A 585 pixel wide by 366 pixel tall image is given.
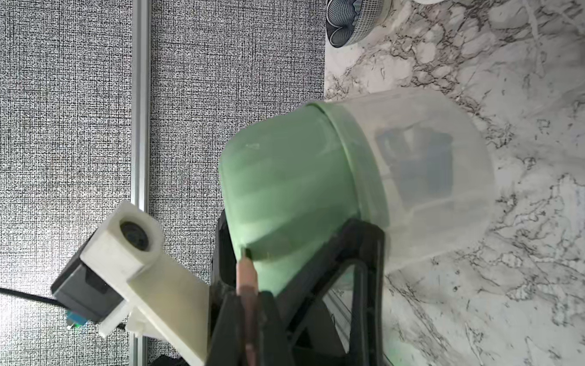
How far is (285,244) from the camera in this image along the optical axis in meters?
0.13

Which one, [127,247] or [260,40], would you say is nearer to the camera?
[127,247]

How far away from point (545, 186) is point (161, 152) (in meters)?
0.60

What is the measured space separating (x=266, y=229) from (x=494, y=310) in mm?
266

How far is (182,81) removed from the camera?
0.60 m

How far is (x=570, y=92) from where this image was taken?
23.1 cm

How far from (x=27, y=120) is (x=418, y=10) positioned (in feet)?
2.37

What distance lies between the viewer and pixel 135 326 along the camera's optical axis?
142mm

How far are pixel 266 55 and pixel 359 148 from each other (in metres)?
0.60

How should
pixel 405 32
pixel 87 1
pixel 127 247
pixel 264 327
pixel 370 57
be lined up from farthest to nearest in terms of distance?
pixel 87 1
pixel 370 57
pixel 405 32
pixel 127 247
pixel 264 327

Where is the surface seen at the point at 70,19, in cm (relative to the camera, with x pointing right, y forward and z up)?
(-46.3, 51.6, 31.7)

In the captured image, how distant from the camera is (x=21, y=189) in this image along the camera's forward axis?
535 millimetres

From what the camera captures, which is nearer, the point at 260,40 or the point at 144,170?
the point at 144,170

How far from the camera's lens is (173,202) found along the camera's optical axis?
0.64 meters

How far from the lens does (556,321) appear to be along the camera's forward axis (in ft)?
0.84

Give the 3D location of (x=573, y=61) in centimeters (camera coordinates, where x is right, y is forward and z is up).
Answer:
(19.4, 22.8, 8.1)

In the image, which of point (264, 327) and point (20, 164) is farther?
point (20, 164)

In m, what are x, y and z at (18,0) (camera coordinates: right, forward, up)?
(-0.559, 0.483, 0.345)

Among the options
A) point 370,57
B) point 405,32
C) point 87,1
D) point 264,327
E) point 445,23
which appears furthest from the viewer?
point 87,1

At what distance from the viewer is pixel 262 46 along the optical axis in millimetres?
649

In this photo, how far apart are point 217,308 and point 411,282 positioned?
30.0cm

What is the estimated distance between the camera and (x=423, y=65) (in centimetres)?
36.2

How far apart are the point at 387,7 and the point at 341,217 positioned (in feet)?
1.30
